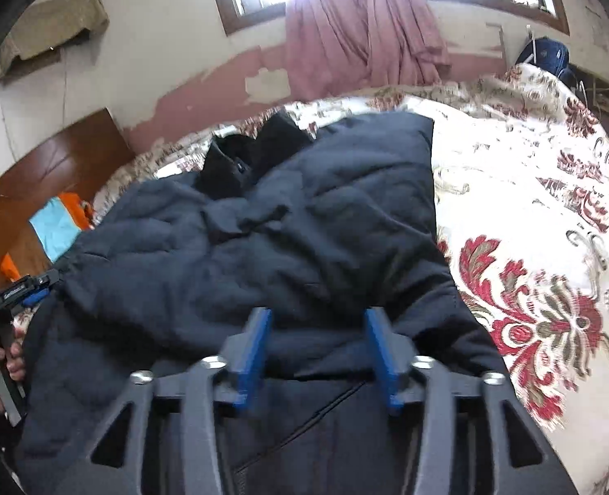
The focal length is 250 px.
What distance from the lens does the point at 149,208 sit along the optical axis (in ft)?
1.12

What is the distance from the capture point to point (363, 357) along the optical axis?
108mm

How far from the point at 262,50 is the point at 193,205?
0.96 metres

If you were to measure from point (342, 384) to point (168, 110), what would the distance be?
148.8cm

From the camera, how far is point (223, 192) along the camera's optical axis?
36.3 cm

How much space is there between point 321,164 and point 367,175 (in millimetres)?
45

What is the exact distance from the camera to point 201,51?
2.844 feet

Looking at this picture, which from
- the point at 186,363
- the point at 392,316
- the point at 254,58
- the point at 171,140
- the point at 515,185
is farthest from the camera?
the point at 171,140

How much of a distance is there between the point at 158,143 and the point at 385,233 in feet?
5.12

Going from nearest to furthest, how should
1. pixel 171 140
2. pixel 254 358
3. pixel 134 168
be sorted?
pixel 254 358, pixel 134 168, pixel 171 140

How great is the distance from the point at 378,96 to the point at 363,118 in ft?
2.19

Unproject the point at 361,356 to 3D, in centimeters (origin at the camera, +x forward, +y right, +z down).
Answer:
(10.9, 2.6, 5.1)

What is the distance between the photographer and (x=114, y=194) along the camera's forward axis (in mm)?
953

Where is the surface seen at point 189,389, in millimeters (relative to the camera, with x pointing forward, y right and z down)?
(59, -34, 41)

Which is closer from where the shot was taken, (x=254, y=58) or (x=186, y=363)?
(x=186, y=363)

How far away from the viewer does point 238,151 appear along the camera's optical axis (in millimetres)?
385

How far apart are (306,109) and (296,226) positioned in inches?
27.69

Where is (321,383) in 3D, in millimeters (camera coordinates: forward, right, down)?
(105, 7, 63)

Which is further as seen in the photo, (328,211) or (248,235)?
(248,235)

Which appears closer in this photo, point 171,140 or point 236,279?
point 236,279

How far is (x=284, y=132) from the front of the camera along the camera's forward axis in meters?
0.32

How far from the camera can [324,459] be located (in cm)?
7.5

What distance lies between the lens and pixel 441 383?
0.192ft
